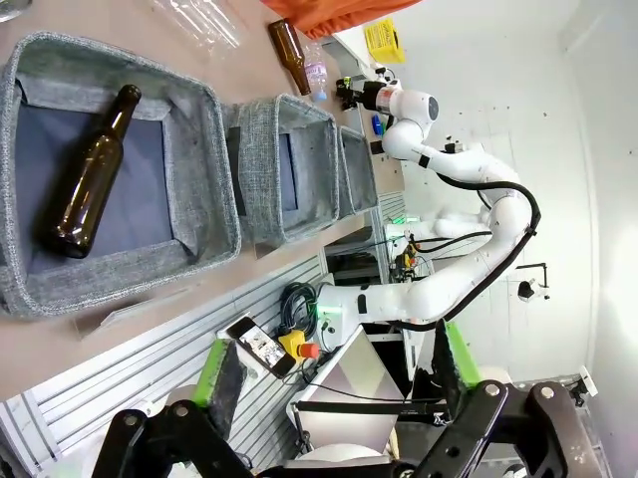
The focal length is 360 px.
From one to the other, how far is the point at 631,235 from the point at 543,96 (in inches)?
61.50

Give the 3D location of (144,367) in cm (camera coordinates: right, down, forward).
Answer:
(-27.8, 19.5, 50.4)

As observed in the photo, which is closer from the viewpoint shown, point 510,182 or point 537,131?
point 510,182

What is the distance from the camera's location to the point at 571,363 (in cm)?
315.4

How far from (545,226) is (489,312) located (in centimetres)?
106.4

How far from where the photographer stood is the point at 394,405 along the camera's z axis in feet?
2.15

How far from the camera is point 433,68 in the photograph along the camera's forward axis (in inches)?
128.05

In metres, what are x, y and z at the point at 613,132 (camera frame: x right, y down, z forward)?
(2.436, -0.926, 2.183)

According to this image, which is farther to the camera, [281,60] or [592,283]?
[592,283]

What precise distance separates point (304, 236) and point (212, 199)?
0.655 ft

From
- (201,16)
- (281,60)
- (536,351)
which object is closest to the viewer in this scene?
(201,16)

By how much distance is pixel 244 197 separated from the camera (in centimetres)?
50.7

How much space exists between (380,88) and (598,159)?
112.17 inches

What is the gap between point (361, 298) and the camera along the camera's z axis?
103.5cm

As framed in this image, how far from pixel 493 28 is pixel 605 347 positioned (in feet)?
11.04

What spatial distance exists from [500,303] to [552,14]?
289.2cm

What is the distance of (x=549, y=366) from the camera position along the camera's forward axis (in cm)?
327.0

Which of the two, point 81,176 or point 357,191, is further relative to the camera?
point 357,191

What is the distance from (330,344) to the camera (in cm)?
108.4

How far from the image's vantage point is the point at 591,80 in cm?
228.9

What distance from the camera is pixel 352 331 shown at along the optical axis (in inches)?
43.08

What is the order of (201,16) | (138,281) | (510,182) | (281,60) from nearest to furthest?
1. (138,281)
2. (201,16)
3. (281,60)
4. (510,182)

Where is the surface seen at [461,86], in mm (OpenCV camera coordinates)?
(1406, -1577, 3180)
